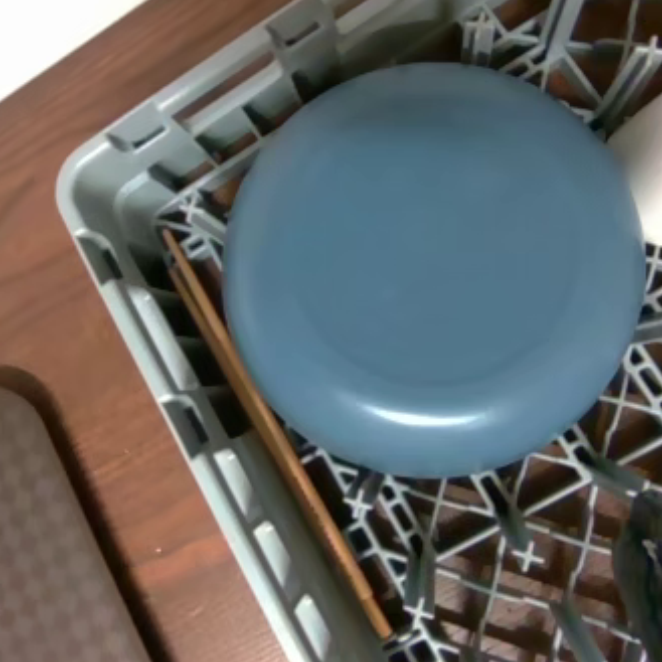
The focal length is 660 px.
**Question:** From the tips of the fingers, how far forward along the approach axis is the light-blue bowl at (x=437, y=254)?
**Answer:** Roughly 18.6 cm.

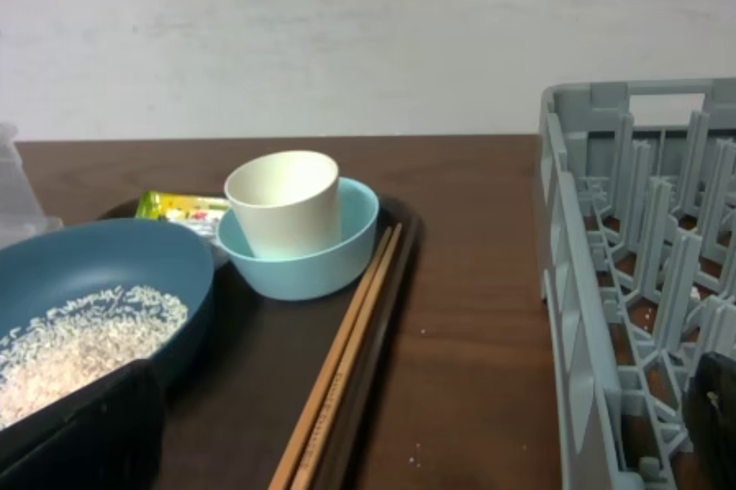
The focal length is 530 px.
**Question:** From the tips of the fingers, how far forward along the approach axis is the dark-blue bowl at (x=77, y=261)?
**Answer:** Roughly 27.3 cm.

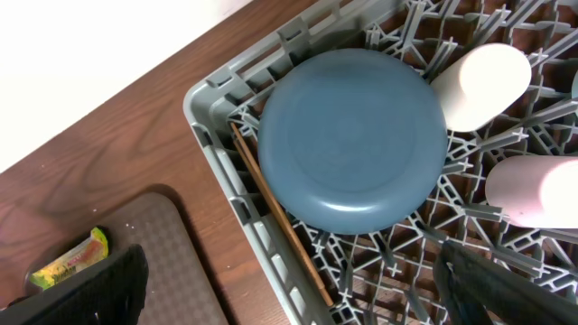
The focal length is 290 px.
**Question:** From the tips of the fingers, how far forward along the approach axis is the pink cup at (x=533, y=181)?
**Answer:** Roughly 15.0 cm.

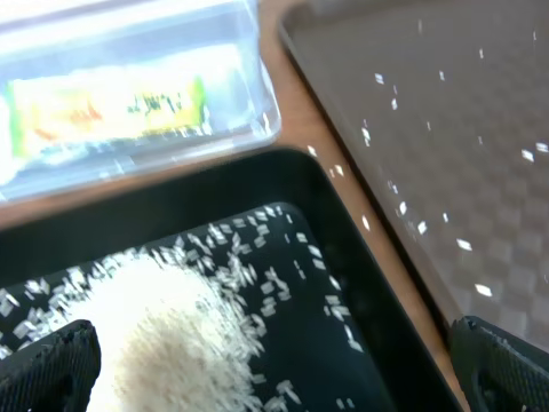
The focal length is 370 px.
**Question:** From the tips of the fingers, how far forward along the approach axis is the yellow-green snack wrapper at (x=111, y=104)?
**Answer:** Roughly 19.2 cm.

